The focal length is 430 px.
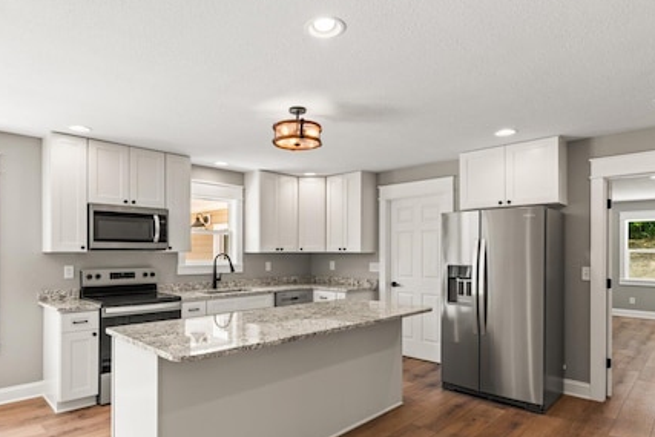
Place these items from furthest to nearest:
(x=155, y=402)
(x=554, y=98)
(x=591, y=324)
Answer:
(x=591, y=324) > (x=554, y=98) > (x=155, y=402)

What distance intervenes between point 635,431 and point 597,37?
285cm

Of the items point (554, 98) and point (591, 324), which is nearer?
point (554, 98)

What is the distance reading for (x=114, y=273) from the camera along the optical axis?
4199mm

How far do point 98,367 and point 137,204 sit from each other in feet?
5.16

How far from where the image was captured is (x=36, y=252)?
3773mm

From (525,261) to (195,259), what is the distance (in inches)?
140

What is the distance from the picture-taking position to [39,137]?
387 cm

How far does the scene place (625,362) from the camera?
530 cm

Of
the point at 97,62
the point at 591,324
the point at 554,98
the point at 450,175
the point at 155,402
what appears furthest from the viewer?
the point at 450,175

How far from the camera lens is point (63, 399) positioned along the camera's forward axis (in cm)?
331

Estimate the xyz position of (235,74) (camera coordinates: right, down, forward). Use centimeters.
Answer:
(-55, -83, 256)

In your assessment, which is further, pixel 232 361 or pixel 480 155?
pixel 480 155

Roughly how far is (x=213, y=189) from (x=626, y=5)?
4284 millimetres

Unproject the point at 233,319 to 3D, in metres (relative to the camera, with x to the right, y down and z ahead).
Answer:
(-0.62, 0.68, 2.75)

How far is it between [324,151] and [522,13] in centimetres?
265

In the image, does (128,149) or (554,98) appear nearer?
(554,98)

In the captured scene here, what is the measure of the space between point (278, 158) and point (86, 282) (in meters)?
2.34

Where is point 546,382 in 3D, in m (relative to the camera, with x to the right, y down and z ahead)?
(1.87, 1.42, 3.69)

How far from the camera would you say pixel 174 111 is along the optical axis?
10.4ft

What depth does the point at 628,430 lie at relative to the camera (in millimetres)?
3257

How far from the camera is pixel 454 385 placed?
4.08 m

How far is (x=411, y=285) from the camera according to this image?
532 cm
